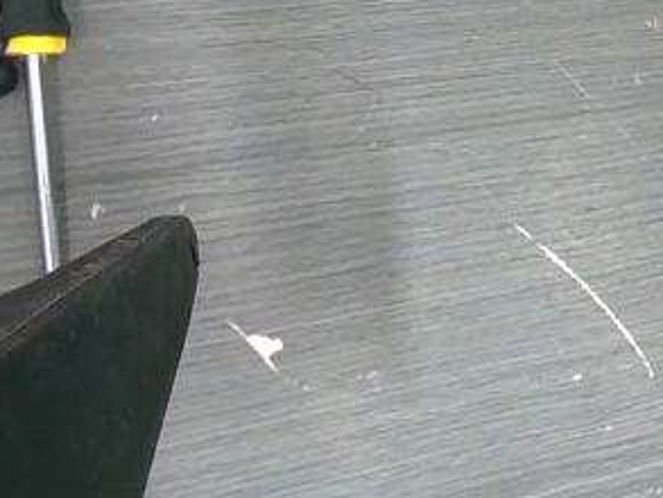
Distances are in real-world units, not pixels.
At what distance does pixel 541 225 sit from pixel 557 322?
3.6cm

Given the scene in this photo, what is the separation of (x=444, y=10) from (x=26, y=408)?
239 mm

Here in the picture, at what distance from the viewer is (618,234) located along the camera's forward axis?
0.32m

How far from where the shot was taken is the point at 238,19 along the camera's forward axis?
0.29 metres

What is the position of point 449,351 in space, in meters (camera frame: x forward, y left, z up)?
(0.314, -0.042, -0.036)

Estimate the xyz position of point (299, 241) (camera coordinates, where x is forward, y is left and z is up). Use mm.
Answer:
(303, 10, 3)

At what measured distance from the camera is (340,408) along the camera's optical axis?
1.015 ft

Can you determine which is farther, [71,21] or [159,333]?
[71,21]

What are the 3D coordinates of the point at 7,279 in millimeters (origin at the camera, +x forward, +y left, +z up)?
(291, 98, -8)

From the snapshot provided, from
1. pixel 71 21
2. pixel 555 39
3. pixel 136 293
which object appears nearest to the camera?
pixel 136 293

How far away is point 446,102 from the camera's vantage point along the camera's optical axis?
30.8 centimetres

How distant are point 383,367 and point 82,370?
8.06 inches

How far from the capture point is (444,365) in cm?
31.4

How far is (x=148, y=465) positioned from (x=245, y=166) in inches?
6.71

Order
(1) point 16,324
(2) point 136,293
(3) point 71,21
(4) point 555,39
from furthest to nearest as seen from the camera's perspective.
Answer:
(4) point 555,39 > (3) point 71,21 > (2) point 136,293 > (1) point 16,324

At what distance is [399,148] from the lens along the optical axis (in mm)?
306

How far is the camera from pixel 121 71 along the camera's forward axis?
0.29m

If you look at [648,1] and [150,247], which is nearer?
[150,247]

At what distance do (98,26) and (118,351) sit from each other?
0.626 ft

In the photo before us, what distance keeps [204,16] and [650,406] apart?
21.3 centimetres

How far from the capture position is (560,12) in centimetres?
31.2

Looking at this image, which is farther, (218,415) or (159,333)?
(218,415)

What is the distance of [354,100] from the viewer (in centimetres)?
30.3
